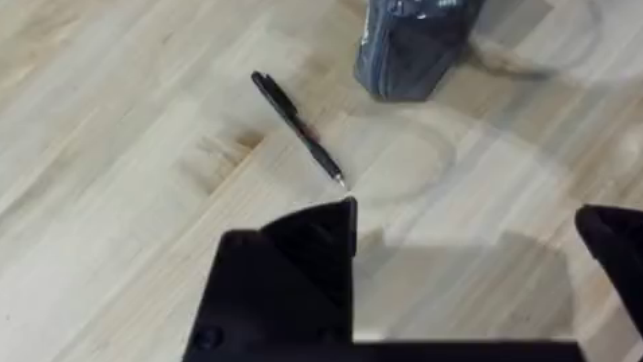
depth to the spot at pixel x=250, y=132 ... 46 cm
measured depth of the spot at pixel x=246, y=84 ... 46 cm
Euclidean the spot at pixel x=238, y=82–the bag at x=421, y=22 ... 18 cm
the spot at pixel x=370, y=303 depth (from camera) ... 42 cm
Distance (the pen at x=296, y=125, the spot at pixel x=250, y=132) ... 4 cm
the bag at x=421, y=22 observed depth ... 37 cm
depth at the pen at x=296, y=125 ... 45 cm
